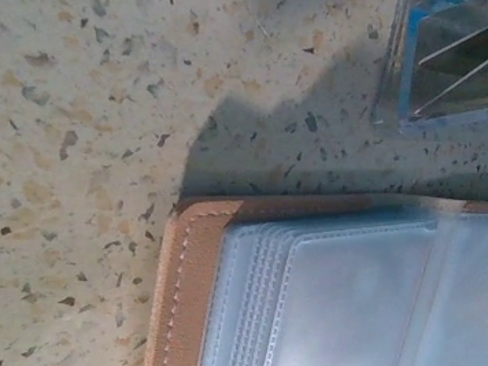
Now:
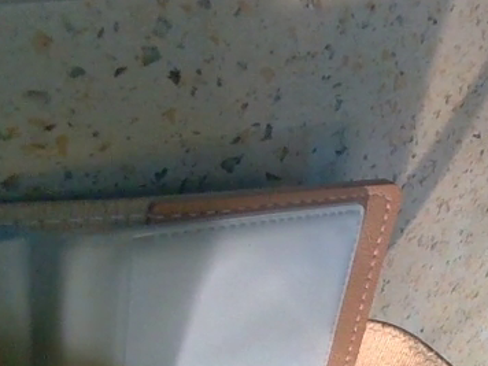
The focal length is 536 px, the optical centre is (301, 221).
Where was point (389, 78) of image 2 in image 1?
out of view
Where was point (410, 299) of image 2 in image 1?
out of view
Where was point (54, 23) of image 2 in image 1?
[456, 140]
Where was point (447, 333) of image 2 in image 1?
out of view
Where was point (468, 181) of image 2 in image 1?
out of view
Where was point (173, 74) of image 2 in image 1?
[478, 165]
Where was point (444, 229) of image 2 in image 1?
out of view
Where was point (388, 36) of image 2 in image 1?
out of view
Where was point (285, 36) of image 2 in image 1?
out of view
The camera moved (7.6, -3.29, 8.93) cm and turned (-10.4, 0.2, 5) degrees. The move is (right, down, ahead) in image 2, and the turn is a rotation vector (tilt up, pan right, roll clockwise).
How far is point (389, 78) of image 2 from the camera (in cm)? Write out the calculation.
In image 1: out of view, so can't triangulate
Depth ~ 12.4 cm
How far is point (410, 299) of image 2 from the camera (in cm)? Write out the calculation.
In image 1: out of view, so can't triangulate
Depth ~ 18.3 cm
